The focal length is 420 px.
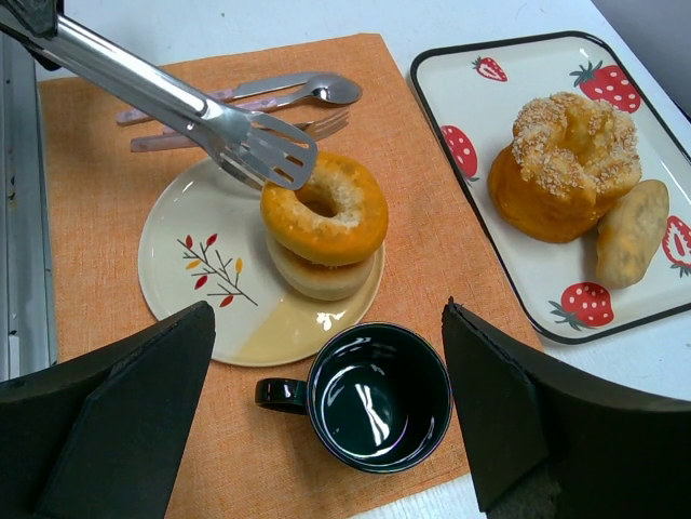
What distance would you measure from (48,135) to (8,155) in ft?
0.155

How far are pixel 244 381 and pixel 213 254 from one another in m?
0.110

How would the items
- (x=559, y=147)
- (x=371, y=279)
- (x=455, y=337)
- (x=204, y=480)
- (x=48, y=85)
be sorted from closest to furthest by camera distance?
1. (x=455, y=337)
2. (x=204, y=480)
3. (x=371, y=279)
4. (x=559, y=147)
5. (x=48, y=85)

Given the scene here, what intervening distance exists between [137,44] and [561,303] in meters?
0.516

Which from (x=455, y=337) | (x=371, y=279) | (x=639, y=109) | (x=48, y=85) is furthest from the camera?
(x=639, y=109)

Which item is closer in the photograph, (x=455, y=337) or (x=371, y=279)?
(x=455, y=337)

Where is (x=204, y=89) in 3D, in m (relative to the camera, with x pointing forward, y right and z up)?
(0.435, -0.146, 0.183)

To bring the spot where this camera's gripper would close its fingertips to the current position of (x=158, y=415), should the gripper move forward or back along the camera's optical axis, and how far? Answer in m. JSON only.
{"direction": "back", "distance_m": 0.045}

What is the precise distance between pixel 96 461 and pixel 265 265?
284mm

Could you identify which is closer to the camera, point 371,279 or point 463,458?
point 463,458

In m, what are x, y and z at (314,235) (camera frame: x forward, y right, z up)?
(0.295, -0.022, 0.021)

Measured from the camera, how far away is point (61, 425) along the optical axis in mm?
68

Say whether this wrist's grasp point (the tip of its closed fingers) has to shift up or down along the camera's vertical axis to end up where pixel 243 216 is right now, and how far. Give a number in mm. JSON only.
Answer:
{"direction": "up", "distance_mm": 60}

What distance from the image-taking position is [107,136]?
401mm

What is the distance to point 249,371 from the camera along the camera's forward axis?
0.326 m

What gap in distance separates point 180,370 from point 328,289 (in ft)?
0.681

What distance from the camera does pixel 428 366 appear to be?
0.269m

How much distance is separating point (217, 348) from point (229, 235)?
100 millimetres

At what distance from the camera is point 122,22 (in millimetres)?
476

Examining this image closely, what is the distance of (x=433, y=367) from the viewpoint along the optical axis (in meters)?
0.262

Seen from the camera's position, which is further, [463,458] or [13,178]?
[13,178]

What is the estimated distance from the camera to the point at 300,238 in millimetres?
295

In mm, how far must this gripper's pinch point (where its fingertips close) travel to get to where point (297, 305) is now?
200

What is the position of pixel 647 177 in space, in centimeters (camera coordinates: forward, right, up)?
(44.7, 32.2, 9.4)

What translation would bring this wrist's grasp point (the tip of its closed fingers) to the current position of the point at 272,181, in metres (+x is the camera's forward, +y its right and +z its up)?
(0.159, -0.047, 0.078)

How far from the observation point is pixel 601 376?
35.7cm

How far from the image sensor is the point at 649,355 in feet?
1.211
